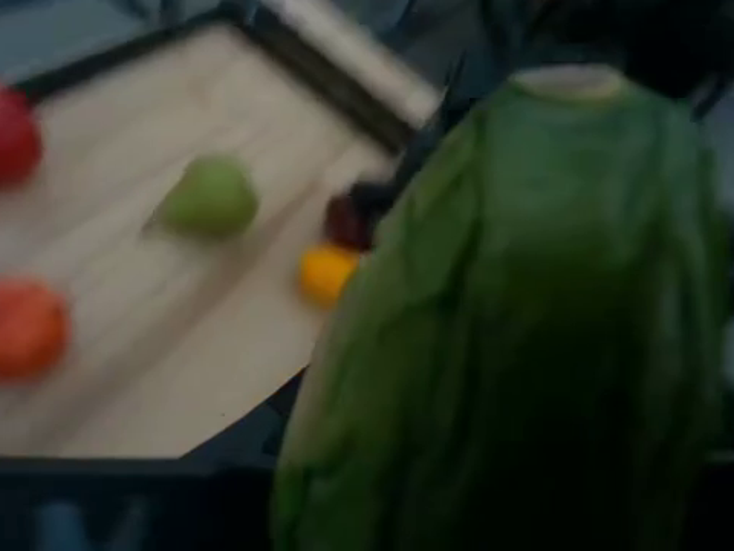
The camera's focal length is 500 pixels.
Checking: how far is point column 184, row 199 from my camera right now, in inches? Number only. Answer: 18.4
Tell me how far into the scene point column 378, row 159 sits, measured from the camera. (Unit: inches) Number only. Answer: 26.6
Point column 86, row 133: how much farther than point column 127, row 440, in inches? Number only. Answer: 4.7
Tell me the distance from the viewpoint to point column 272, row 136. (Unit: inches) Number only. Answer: 24.3
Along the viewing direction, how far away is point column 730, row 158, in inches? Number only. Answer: 123.8
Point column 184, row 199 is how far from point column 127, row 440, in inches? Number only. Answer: 8.5
